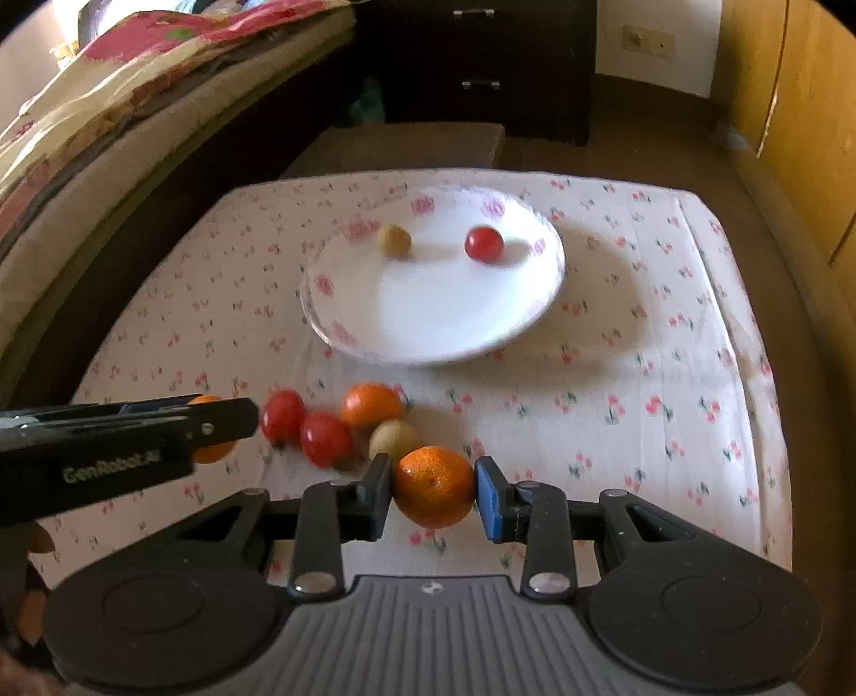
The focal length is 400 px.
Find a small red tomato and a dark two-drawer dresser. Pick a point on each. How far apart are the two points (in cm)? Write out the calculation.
Small red tomato: at (325, 438), depth ≈ 21.3 cm
Dark two-drawer dresser: at (515, 63), depth ≈ 73.1 cm
Offset across the image ≈ 81.6 cm
Depth offset = 73.1 - 21.3 = 51.8 cm
Straight-line distance = sqrt(offset across the image^2 + depth offset^2) = sqrt(81.6^2 + 51.8^2) = 96.7 cm
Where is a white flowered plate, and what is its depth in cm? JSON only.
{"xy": [438, 305], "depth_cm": 28.0}
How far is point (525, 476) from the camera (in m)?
0.211
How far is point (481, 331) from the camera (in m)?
0.260
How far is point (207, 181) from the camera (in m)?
0.452
